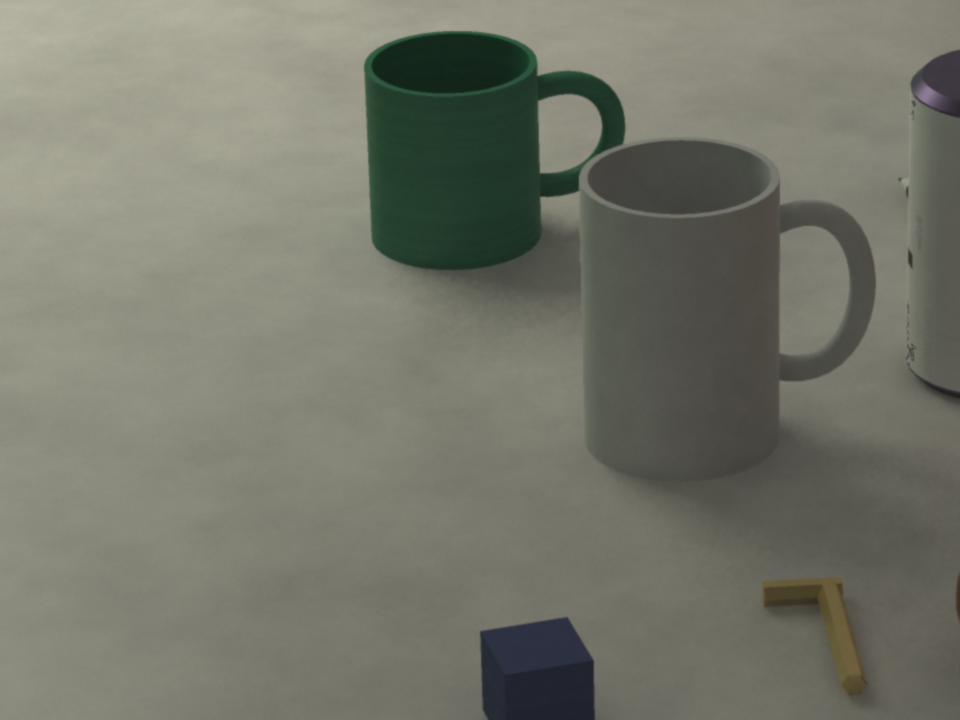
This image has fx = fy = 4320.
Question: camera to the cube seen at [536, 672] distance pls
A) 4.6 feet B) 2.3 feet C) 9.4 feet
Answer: A

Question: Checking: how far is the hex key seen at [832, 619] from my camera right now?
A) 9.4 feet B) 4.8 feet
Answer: B

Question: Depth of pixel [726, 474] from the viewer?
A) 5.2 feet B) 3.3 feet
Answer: A

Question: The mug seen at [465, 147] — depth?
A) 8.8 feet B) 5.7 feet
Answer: B

